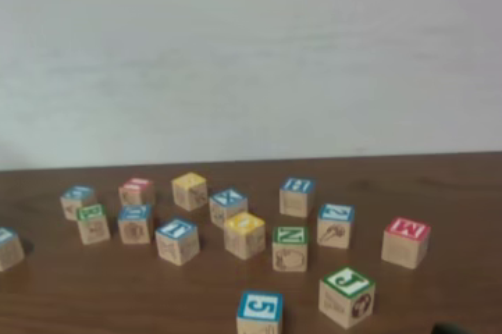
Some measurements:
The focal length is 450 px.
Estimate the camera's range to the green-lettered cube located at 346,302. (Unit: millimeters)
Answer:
331
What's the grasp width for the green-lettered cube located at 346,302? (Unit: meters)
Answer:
0.04
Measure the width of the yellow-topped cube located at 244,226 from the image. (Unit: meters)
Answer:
0.04
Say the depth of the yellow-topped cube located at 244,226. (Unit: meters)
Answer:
0.43
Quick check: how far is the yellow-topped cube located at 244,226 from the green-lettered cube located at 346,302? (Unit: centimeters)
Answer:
13
